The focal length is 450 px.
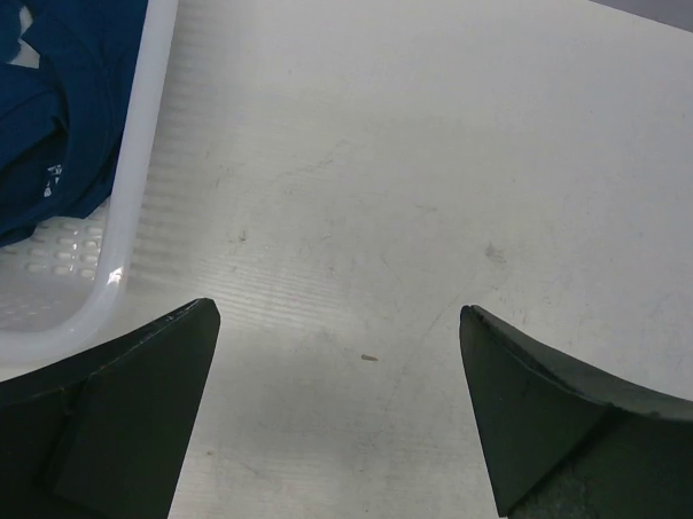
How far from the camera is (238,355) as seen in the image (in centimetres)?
30.7

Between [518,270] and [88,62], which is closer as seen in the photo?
[88,62]

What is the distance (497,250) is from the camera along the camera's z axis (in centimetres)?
35.5

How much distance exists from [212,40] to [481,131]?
22.2 cm

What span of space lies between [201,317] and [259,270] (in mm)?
183

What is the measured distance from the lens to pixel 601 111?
39.7 cm

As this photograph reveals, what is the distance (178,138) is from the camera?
1.061ft

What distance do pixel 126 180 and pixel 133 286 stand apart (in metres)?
0.108

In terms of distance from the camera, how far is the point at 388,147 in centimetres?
35.2

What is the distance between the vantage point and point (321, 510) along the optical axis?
0.301 metres

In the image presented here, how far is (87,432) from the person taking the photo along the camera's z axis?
0.080 metres

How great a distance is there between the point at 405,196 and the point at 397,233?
0.099 feet

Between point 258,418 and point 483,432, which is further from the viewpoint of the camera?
point 258,418

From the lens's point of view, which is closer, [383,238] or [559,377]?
[559,377]

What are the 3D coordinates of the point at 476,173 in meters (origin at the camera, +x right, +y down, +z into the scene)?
(0.105, -0.069, 0.363)

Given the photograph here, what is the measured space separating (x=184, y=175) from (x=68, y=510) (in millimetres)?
272

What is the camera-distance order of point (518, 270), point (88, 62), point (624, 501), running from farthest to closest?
point (518, 270)
point (88, 62)
point (624, 501)

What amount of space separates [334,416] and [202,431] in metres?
0.088

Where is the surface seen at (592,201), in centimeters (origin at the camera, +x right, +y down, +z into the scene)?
(21.0, -5.0, 38.0)

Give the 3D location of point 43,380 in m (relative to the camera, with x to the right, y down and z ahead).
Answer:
(-0.056, 0.022, 0.083)

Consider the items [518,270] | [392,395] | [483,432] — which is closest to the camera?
[483,432]

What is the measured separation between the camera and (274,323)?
1.031 ft

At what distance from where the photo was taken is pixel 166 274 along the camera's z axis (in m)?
0.307
